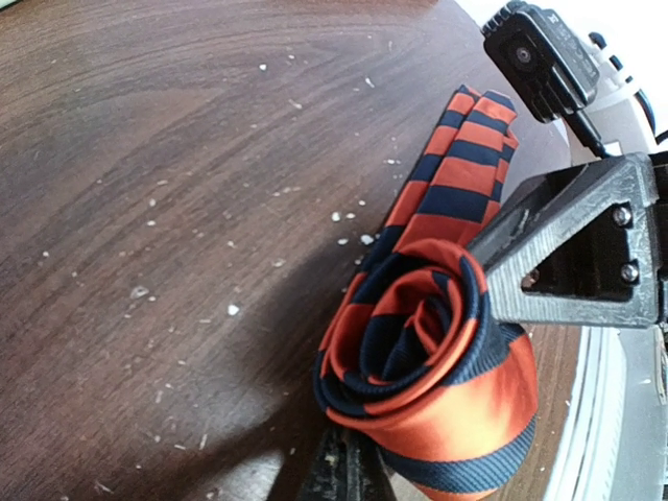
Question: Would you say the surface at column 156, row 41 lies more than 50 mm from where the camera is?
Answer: Yes.

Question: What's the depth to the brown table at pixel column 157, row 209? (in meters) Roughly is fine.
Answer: It's 0.09 m away.

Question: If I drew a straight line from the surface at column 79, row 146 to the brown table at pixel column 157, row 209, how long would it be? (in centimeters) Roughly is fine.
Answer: I'd say 3 cm.

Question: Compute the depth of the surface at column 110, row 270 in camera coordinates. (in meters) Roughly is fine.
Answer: Its depth is about 0.08 m.

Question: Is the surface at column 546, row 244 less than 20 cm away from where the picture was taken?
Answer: Yes.

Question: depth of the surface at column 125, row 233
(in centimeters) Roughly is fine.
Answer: Somewhere near 9 cm.

